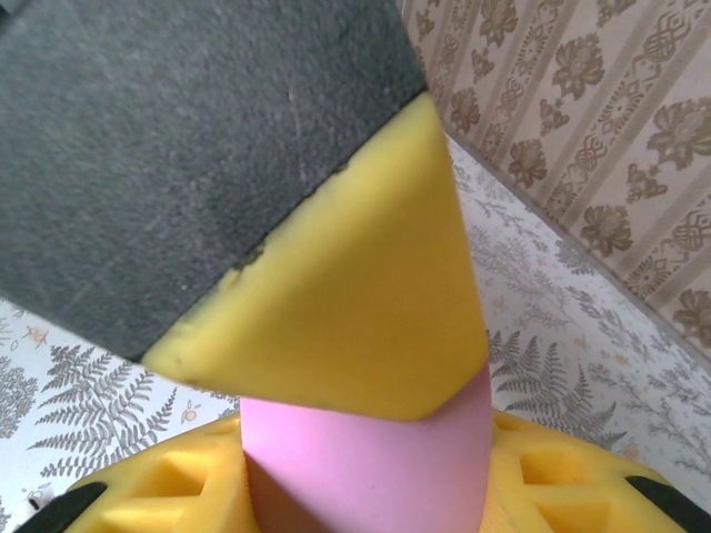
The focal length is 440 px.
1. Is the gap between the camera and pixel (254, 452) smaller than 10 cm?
yes
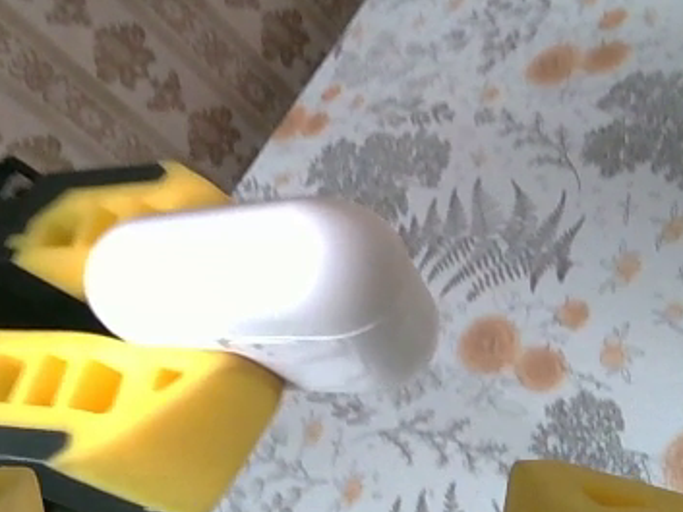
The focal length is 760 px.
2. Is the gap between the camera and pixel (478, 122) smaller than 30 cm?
no
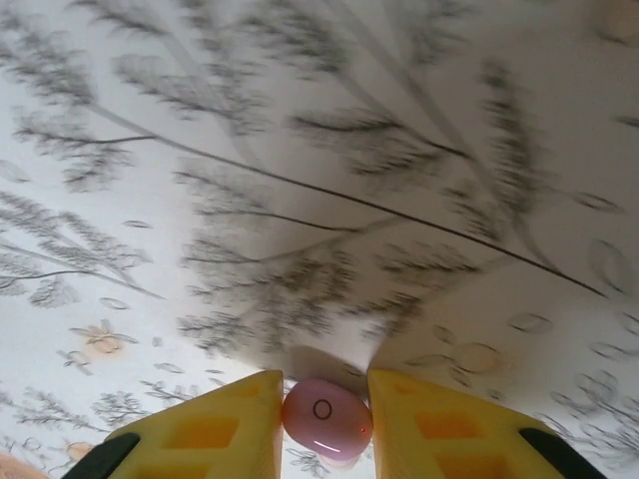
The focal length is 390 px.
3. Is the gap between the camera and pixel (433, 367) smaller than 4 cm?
no
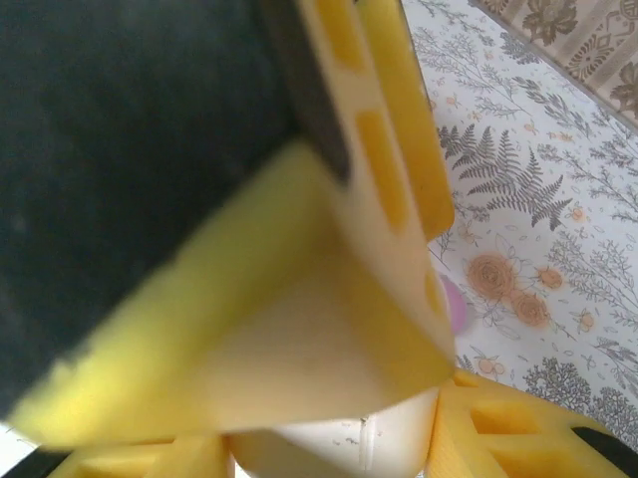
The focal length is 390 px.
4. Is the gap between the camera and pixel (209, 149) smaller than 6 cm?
yes
